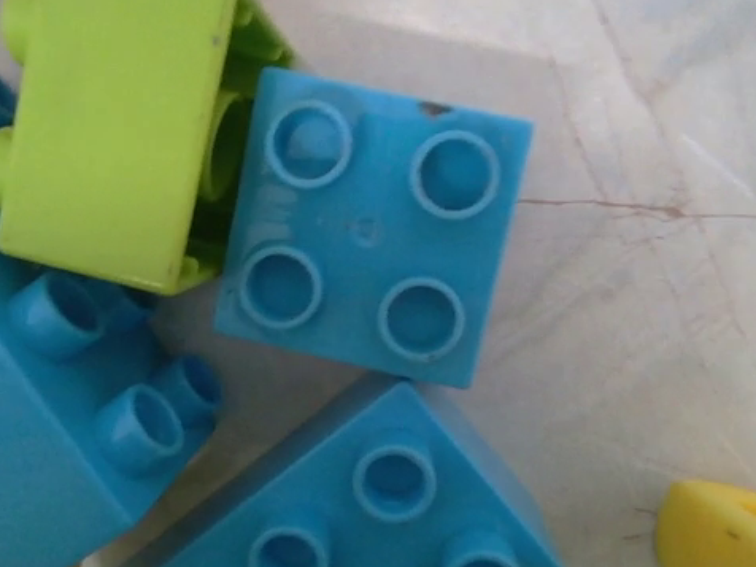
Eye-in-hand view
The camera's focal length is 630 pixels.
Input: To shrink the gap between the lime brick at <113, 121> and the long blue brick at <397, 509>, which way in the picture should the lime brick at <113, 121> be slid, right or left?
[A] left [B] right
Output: B
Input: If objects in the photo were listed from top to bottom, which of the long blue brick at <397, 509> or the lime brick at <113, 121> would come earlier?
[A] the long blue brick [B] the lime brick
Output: B
